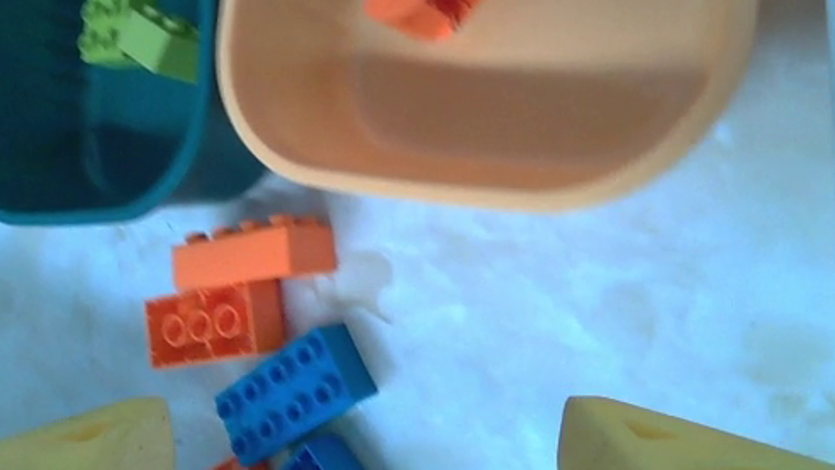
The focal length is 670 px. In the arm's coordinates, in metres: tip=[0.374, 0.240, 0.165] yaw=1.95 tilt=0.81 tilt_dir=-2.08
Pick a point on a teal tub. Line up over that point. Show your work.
Teal tub: at (22, 155)
Where the gripper would land: (615, 341)
Gap right in the picture: about -0.272 m
Gap up in the picture: about 0.082 m
Picture right, in the arm's axes = (cos(yaw), sin(yaw)) = (cos(1.95), sin(1.95)) = (-0.370, 0.929)
Picture up, in the arm's axes = (-sin(yaw), cos(yaw)) = (-0.929, -0.370)
Move = gap right * picture right + gap up * picture up = -0.272 * (-0.370, 0.929) + 0.082 * (-0.929, -0.370) = (0.024, -0.283) m
New position = tip + move = (0.374, 0.240) + (0.024, -0.283) = (0.398, -0.043) m
Distance to move = sqrt(0.024^2 + (-0.283)^2) = 0.284 m
Lined up before moving (within 0.02 m)? 0.284 >= 0.02, so no
